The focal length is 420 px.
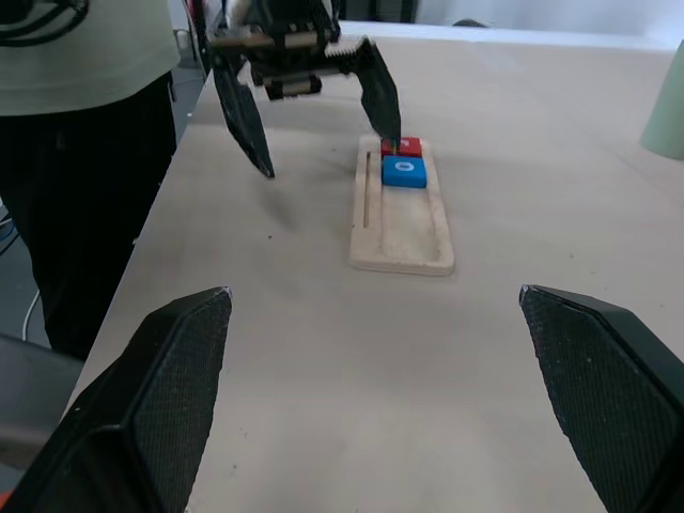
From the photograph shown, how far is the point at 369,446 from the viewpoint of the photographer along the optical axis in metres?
0.156

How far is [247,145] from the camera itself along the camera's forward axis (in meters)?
0.229

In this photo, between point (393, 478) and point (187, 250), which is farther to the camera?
point (187, 250)

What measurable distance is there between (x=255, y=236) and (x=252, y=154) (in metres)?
0.049

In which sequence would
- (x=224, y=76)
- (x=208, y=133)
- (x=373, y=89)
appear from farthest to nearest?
(x=208, y=133) → (x=373, y=89) → (x=224, y=76)

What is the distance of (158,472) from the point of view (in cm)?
6.2

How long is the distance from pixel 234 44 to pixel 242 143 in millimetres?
58

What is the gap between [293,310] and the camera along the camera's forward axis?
0.677 feet

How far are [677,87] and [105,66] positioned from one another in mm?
547

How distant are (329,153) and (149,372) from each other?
0.292 metres

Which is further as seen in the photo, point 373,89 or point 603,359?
point 373,89

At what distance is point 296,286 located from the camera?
0.219 meters

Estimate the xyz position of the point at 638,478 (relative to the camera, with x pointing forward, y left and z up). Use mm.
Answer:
(64, -46, -34)

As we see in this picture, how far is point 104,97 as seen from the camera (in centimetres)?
45.9

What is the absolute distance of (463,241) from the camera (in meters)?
0.255

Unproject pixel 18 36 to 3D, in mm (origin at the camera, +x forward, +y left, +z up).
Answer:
(356, 272, 188)

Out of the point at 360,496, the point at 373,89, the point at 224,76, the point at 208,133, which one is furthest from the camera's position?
the point at 208,133

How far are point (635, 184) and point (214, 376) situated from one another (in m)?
0.364

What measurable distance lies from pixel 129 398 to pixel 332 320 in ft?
0.480

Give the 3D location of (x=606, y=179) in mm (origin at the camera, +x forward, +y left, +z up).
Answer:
(331, -215, 62)

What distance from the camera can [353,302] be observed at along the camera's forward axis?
0.211 meters

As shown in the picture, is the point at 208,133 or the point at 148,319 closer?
the point at 148,319

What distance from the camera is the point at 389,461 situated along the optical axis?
0.152 m
